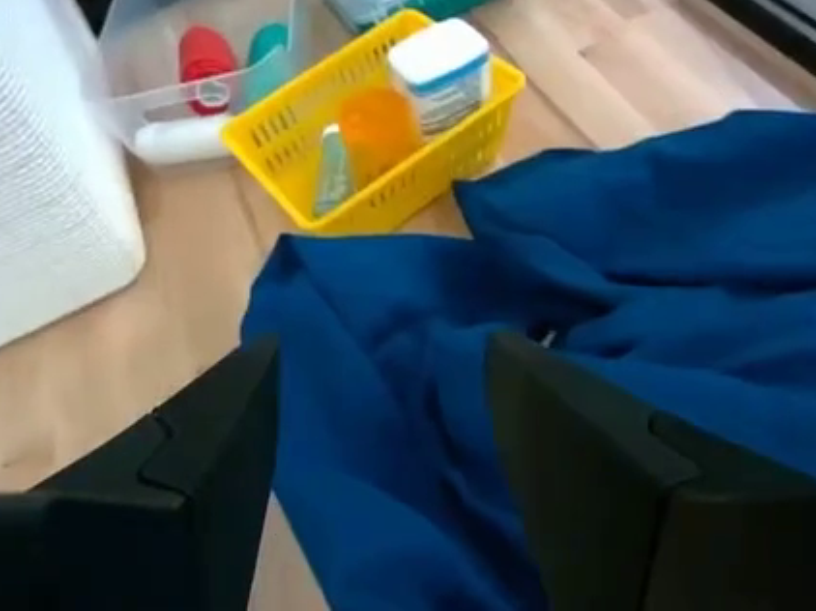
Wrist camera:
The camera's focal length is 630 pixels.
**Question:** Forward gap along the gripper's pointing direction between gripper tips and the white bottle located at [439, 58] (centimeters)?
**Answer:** 25.7 cm along the approach axis.

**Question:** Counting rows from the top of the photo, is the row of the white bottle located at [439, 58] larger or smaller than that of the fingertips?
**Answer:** The row number is smaller for the white bottle located at [439, 58].

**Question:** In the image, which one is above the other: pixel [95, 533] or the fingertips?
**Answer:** In the image, the fingertips are above pixel [95, 533].

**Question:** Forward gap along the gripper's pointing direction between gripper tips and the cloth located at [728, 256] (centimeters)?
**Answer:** 12.7 cm along the approach axis.

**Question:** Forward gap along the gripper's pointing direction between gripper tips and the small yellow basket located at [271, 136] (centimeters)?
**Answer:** 31.2 cm along the approach axis.

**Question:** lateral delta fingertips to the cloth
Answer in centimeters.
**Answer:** Looks like 13.8 cm to the right.

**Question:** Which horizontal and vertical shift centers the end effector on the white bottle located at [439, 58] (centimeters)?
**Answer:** Needs 4.6 cm to the right and 3.9 cm up to point at the white bottle located at [439, 58].

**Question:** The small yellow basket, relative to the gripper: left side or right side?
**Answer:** Pretty sure it's left.

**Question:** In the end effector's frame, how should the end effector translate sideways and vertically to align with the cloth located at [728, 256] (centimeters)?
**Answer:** To line the gripper up with the cloth located at [728, 256] in its own frame, it should move 13.8 cm to the right and 2.5 cm down.

